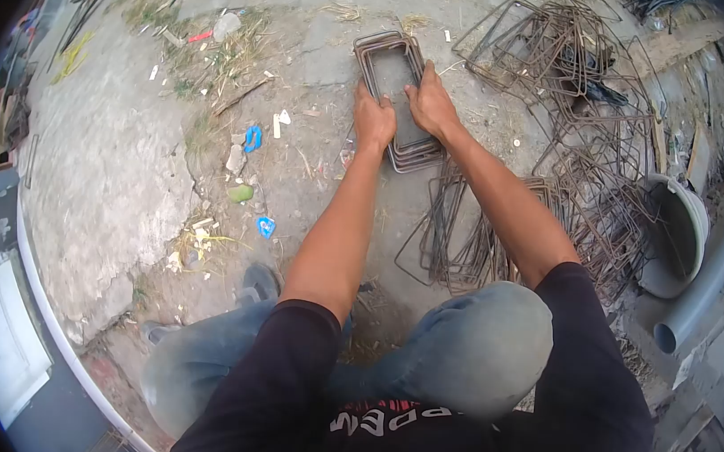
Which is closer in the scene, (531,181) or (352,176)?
(352,176)

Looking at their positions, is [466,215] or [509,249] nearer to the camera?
[509,249]

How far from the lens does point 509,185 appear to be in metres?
0.307

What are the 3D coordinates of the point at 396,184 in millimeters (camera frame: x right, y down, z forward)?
(70, -85, 559)

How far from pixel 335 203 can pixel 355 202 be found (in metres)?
0.027

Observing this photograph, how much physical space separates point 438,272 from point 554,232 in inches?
12.51

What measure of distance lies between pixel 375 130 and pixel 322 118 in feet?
0.624

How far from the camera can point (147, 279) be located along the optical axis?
64.7 centimetres

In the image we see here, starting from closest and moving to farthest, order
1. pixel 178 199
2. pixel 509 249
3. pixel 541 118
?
pixel 509 249, pixel 541 118, pixel 178 199

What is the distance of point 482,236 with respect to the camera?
554 mm

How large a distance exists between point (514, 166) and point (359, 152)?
1.144 feet

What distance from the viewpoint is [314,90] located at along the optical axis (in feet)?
1.732

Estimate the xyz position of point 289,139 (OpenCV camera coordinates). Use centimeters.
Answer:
(-16.0, -19.0, 57.0)

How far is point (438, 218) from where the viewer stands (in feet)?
1.814

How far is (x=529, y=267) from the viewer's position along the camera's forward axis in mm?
283

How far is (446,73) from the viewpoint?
0.493m

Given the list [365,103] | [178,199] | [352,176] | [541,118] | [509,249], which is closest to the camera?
[509,249]

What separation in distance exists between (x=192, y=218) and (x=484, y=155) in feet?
2.212

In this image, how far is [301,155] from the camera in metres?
0.574

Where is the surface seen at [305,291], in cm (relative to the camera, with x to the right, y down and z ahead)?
(-6.3, 7.2, 29.5)

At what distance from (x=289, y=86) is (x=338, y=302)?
48.0cm

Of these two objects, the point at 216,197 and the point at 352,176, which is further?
the point at 216,197

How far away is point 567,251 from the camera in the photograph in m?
0.248
